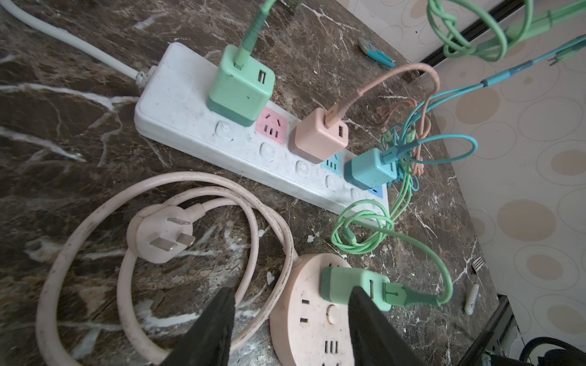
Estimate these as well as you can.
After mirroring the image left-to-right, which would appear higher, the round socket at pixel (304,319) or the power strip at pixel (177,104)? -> The power strip.
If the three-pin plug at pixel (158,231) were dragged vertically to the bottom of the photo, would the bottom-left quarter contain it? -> Yes.
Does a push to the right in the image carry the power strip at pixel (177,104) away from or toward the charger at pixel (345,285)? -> Toward.
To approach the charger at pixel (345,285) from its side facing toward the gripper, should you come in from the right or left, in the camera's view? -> Left.
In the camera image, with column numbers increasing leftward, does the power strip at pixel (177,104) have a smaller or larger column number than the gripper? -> Larger.
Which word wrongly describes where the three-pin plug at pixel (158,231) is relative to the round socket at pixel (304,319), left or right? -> Right.
